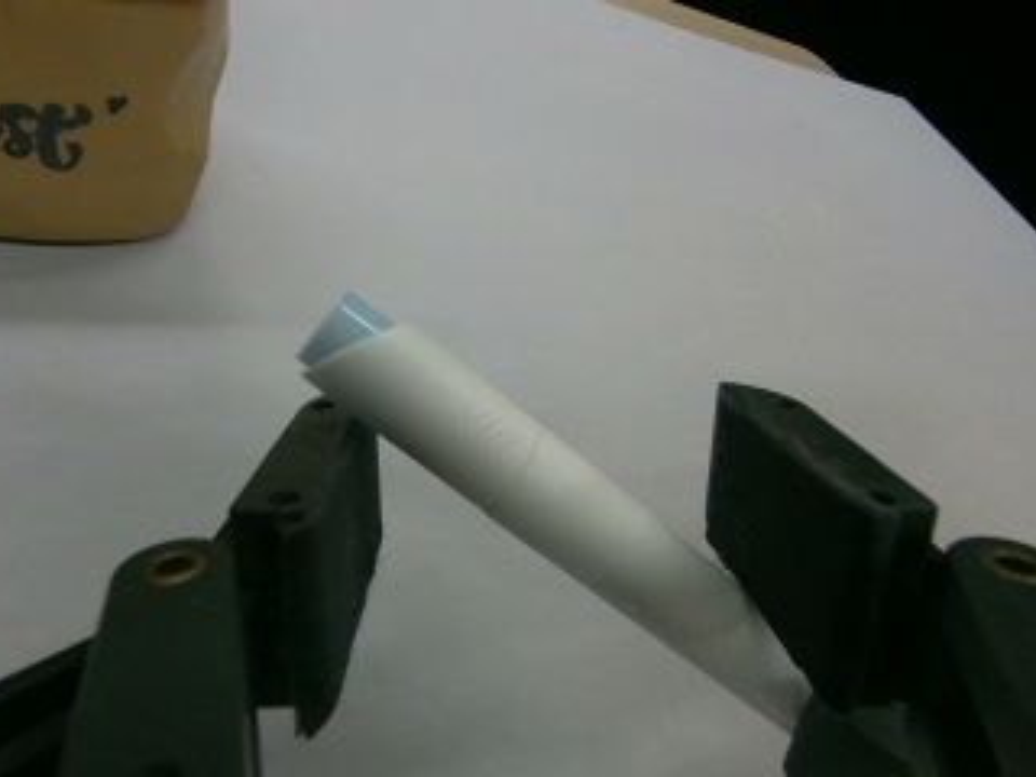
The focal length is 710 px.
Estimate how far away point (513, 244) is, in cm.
22.1
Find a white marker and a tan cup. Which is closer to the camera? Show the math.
White marker: at (399, 383), depth ≈ 7.5 cm
Tan cup: at (11, 114), depth ≈ 11.6 cm
Comparison: 7.5 < 11.6
Closer to the camera: white marker
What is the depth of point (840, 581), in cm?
7.1
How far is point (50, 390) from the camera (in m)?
0.13
